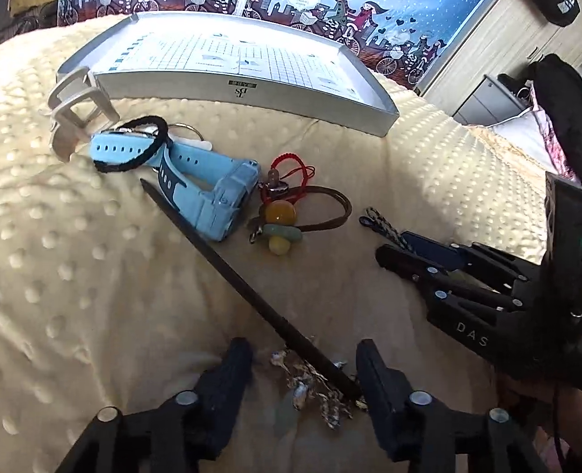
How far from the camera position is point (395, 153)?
0.281 metres

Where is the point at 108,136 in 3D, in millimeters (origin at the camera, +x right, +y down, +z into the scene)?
(-114, -67, 138)

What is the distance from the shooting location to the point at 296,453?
92 millimetres

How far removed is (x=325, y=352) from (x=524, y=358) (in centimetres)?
10.6

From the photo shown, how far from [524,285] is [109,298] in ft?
0.787

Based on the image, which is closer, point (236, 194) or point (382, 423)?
point (382, 423)

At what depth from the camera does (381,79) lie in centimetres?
41.5

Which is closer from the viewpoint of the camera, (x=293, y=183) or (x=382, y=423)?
(x=382, y=423)

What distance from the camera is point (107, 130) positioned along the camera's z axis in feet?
0.470

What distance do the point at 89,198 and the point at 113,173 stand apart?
0.99 inches

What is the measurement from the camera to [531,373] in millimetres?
86

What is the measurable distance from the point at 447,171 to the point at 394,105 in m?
0.113

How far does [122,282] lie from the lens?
0.114 m

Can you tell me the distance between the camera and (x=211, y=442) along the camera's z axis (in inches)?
2.26

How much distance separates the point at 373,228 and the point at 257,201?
0.087 m

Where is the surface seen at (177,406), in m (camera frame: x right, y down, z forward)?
(-0.034, 0.048, 0.064)

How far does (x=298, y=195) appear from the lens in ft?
0.614

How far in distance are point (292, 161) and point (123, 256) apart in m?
0.140

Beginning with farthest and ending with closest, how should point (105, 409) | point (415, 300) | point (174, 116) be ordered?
point (174, 116), point (415, 300), point (105, 409)

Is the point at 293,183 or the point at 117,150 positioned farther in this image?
the point at 293,183

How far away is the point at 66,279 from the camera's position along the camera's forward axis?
0.098 m

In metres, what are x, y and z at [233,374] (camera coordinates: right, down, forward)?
(-0.020, 0.046, 0.083)

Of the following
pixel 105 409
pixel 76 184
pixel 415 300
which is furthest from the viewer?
pixel 415 300
